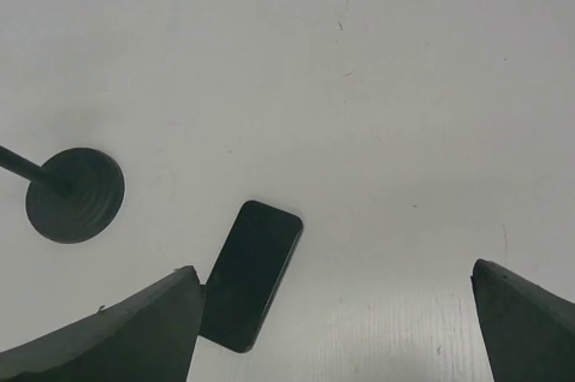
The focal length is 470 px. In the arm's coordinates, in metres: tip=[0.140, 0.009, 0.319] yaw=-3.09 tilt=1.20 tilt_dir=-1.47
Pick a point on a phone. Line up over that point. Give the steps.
Phone: at (241, 286)
Going straight down, the gripper lands at: (378, 332)
Gap right in the image ≈ -0.135 m
Gap up in the image ≈ 0.045 m
Image right, in the arm's axes = (cos(yaw), sin(yaw)) = (cos(-3.09), sin(-3.09)) = (-0.999, -0.052)
Image up, in the arm's axes = (-sin(yaw), cos(yaw)) = (0.052, -0.999)
Move = gap right · image right + gap up · image up = -0.135 · (-0.999, -0.052) + 0.045 · (0.052, -0.999) = (0.137, -0.038) m
New position = tip + move = (0.140, 0.009) + (0.137, -0.038) = (0.277, -0.029) m
Distance to move = √(0.137² + (-0.038)²) = 0.142 m
Already lined up (within 0.02 m)? 0.142 ≥ 0.02, so no
